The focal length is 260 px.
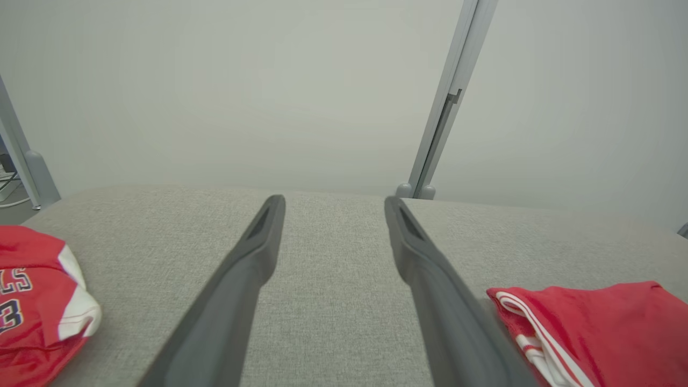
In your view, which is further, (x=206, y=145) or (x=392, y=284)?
(x=206, y=145)

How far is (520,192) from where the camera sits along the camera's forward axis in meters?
0.770

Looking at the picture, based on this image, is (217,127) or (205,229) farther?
(217,127)

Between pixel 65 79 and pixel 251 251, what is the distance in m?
0.806

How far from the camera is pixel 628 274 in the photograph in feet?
1.038

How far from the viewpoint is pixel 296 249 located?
28.8 cm

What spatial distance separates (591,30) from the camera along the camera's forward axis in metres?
0.552

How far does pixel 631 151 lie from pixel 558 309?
2.748 feet

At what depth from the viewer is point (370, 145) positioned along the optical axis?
26.54 inches

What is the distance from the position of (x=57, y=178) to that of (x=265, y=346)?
2.896 feet

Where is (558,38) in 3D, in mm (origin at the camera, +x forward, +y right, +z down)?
(560, 479, -327)

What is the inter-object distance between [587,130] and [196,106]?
991mm

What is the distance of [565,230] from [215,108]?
719 mm

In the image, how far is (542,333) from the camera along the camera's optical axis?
0.193 m

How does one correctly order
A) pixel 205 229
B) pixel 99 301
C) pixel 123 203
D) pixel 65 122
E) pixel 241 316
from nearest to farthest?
pixel 241 316, pixel 99 301, pixel 205 229, pixel 123 203, pixel 65 122

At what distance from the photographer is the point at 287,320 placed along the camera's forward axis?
0.216m

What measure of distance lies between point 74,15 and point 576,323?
914 millimetres

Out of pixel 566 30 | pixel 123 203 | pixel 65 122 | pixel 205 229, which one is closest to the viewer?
pixel 205 229

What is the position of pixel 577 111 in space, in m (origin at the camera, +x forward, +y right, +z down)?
(0.647, 0.597, -0.190)

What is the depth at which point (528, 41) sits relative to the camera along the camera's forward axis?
0.563 m

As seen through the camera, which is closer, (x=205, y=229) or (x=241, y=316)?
(x=241, y=316)

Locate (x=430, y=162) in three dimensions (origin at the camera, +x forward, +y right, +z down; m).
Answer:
(0.714, 0.237, -0.065)

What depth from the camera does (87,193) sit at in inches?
14.28
